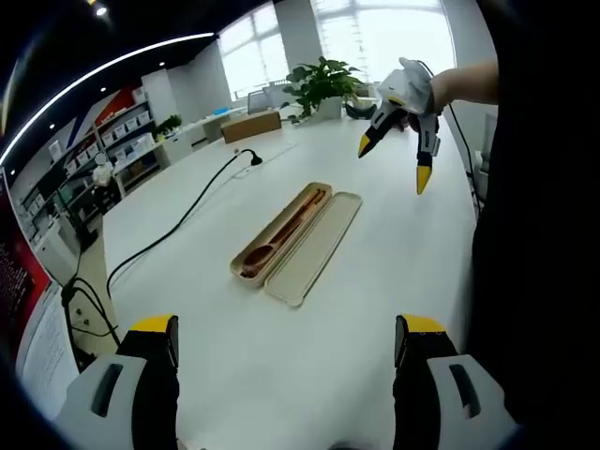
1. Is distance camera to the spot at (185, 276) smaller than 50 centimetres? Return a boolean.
true
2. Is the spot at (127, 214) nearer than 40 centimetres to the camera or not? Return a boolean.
false
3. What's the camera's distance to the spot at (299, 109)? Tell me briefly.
It's about 88.3 centimetres away.
